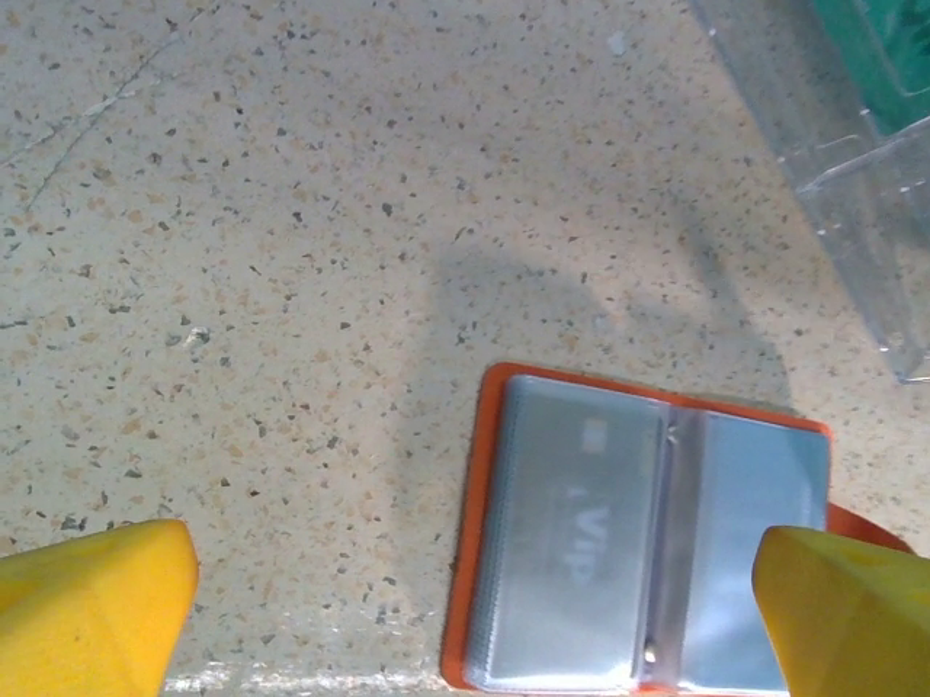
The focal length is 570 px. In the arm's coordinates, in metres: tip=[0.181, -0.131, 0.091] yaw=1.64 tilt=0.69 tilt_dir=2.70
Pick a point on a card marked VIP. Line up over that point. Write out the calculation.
Card marked VIP: at (581, 532)
Going straight down, the gripper lands at: (371, 491)
Error right in the image ≈ 0.065 m
Error up in the image ≈ -0.015 m
Image right, in the arm's axes = (cos(yaw), sin(yaw)) = (cos(1.64), sin(1.64)) = (-0.069, 0.998)
Image up, in the arm's axes = (-sin(yaw), cos(yaw)) = (-0.998, -0.069)
Move = error right · image right + error up · image up = 0.065 · (-0.069, 0.998) + (-0.015) · (-0.998, -0.069) = (0.010, 0.066) m
New position = tip + move = (0.181, -0.131) + (0.010, 0.066) = (0.191, -0.065) m
Length of the move = √(0.010² + 0.066²) = 0.067 m
Lined up already (within 0.02 m)? 0.067 ≥ 0.02, so no
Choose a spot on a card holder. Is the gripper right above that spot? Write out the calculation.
Card holder: at (645, 552)
Going straight down, the gripper lands at: (371, 491)
Error right in the image ≈ 0.090 m
Error up in the image ≈ -0.023 m
Image right, in the arm's axes = (cos(yaw), sin(yaw)) = (cos(1.64), sin(1.64)) = (-0.069, 0.998)
Image up, in the arm's axes = (-sin(yaw), cos(yaw)) = (-0.998, -0.069)
Move = error right · image right + error up · image up = 0.090 · (-0.069, 0.998) + (-0.023) · (-0.998, -0.069) = (0.017, 0.091) m
New position = tip + move = (0.181, -0.131) + (0.017, 0.091) = (0.198, -0.040) m
Length of the move = √(0.017² + 0.091²) = 0.093 m
Lined up (within 0.02 m)? 0.093 ≥ 0.02, so no
